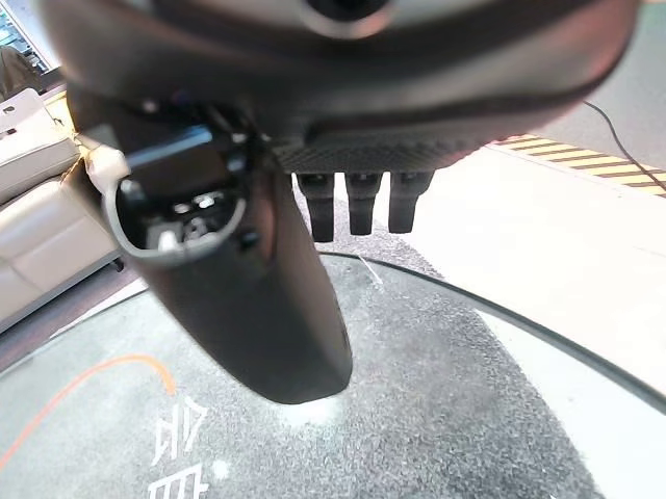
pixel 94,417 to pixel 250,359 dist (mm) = 158
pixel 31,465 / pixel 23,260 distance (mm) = 1250
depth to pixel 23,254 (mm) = 1027
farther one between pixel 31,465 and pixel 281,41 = pixel 31,465
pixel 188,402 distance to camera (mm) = 144
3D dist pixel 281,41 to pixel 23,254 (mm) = 1417
